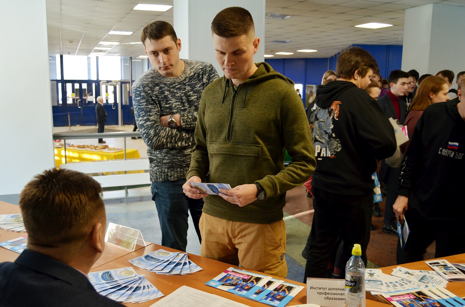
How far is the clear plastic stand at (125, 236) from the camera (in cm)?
193.1
